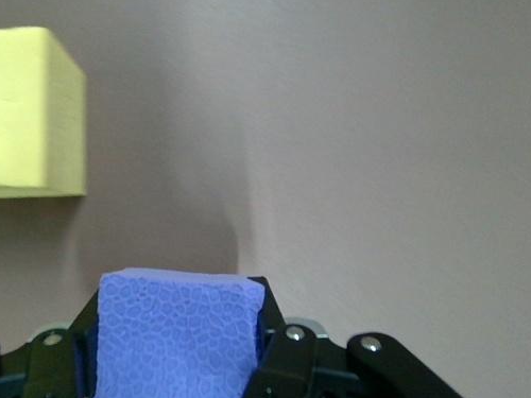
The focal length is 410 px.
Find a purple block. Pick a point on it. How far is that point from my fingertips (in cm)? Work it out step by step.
Where the fingertips would meet: at (185, 297), depth ~ 16.4 cm
Purple block: at (178, 331), depth ~ 12.3 cm
Forward = object depth - fingertip depth = 12.3 - 16.4 = -4.1 cm
Right of the fingertips ~ 0.1 cm
Down from the fingertips ~ -0.5 cm
Straight-line distance = sqrt(forward**2 + right**2 + down**2) = sqrt((-4.1)**2 + 0.1**2 + (-0.5)**2) = 4.1 cm
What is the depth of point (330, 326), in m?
0.206
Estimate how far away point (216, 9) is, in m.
0.230
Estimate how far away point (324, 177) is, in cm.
21.8
